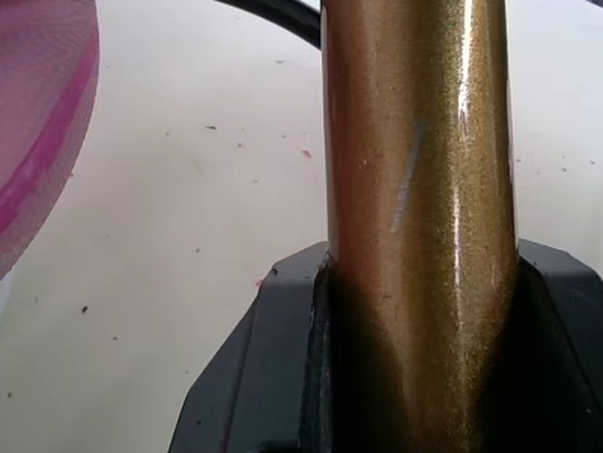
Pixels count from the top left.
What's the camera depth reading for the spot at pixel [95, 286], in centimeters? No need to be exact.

19

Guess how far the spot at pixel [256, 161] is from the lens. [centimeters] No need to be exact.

24

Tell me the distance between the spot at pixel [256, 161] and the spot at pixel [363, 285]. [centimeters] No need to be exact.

18

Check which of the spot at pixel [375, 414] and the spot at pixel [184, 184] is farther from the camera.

spot at pixel [184, 184]

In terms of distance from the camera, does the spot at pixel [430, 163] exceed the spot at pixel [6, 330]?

No

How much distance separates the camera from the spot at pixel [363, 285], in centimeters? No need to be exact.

7

